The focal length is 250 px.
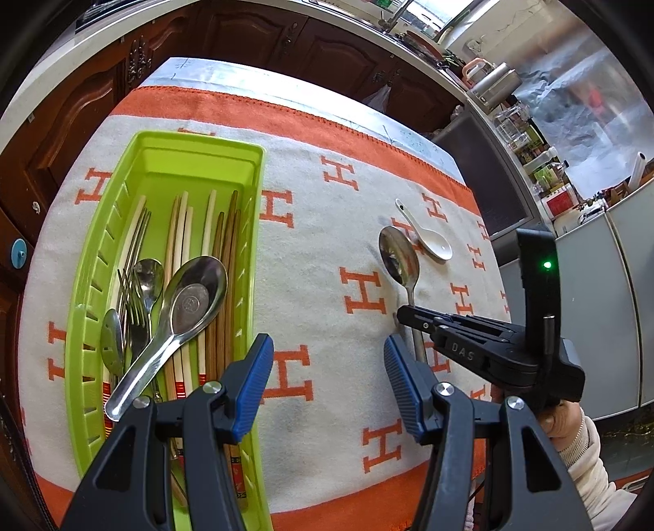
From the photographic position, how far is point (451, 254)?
0.32 meters

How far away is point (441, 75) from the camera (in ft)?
2.22

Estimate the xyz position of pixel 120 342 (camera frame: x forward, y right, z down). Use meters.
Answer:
(0.122, -0.136, 0.043)

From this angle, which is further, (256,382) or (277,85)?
(277,85)

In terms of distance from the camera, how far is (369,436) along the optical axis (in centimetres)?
19.1

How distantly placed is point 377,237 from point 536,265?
0.592ft

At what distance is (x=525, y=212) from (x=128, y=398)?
94.5 centimetres

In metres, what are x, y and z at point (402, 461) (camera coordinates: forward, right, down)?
(0.193, 0.077, 0.184)

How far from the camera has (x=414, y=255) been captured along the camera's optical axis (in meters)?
0.25

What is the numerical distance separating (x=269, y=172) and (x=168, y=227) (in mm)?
120

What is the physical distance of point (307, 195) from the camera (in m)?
0.25

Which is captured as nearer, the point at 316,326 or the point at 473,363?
the point at 473,363

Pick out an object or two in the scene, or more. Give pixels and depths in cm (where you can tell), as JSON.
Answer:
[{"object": "cream sleeve", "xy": [589, 457]}, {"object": "long lime-green slotted tray", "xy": [254, 228], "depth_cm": 16.1}, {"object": "big steel ladle-spoon", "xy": [191, 297], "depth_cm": 15.2}, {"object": "cream cloth", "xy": [327, 261], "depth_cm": 23.6}]

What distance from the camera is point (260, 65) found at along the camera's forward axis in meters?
0.63

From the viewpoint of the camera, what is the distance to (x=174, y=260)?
16.4 cm

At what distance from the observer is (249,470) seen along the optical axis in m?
0.12

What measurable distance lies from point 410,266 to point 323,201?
0.11 meters

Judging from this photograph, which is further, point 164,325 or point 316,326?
point 316,326
